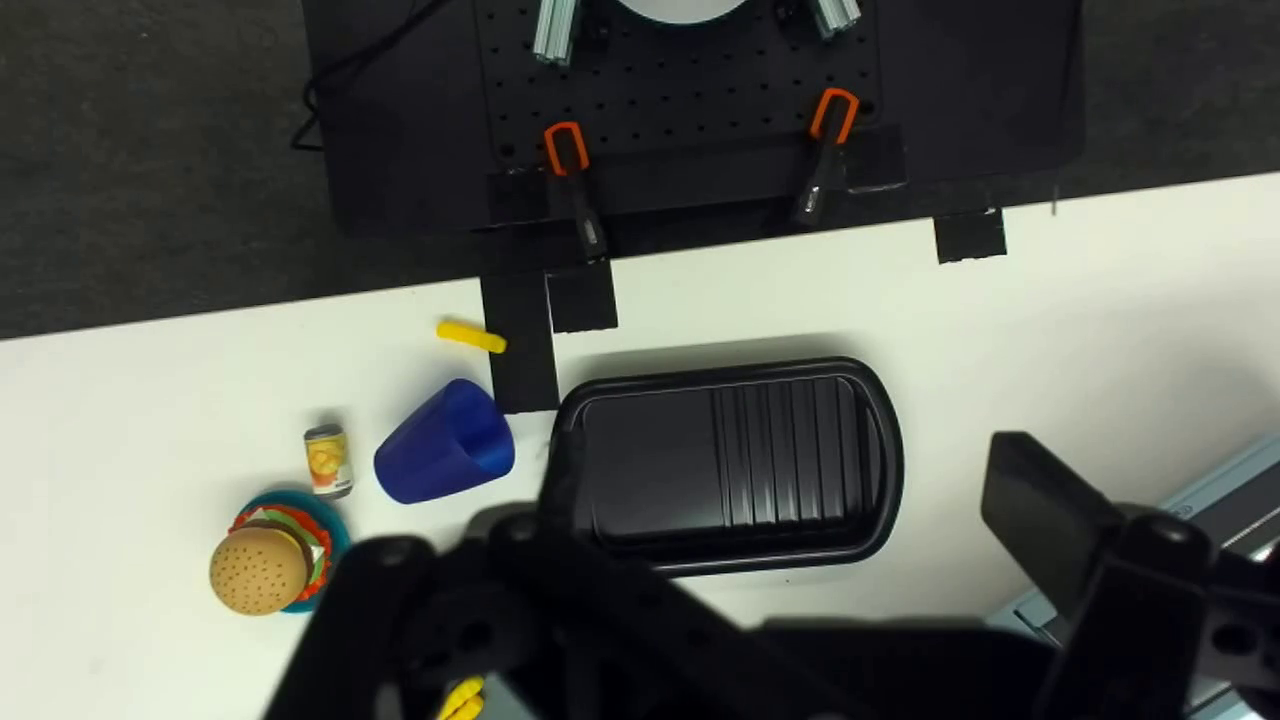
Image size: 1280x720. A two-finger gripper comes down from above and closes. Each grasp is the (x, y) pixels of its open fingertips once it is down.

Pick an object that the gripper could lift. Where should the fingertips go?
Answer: [[306, 465], [359, 456]]

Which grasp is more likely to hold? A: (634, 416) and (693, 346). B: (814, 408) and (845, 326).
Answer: B

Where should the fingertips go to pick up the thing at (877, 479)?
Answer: [[764, 343], [784, 395]]

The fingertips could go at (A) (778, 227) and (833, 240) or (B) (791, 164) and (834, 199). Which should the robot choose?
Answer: B

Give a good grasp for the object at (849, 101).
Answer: [[797, 151], [853, 164]]

